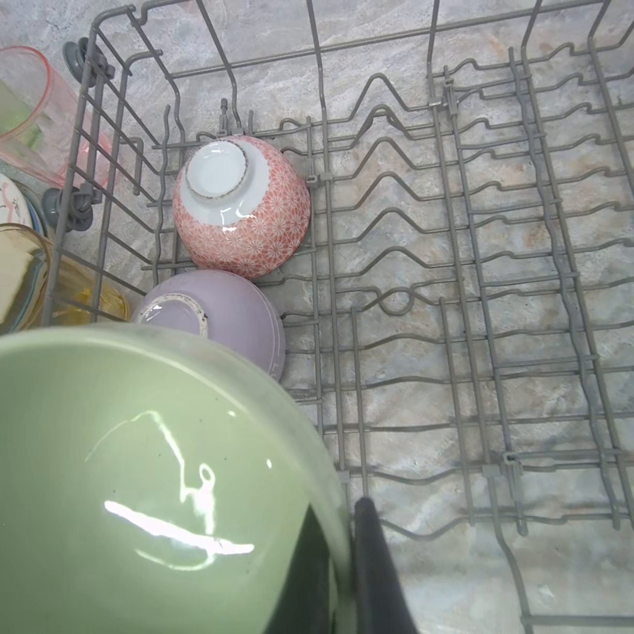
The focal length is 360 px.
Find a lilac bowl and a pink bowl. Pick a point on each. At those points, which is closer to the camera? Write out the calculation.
Lilac bowl: pixel (205, 302), depth ≈ 22.8 cm
Pink bowl: pixel (241, 199), depth ≈ 25.9 cm
Depths: 22.8 < 25.9
Answer: lilac bowl
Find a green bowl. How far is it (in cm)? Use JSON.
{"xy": [100, 481], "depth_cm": 12.0}
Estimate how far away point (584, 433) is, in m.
0.247
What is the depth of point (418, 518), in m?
0.249
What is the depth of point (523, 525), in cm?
23.6
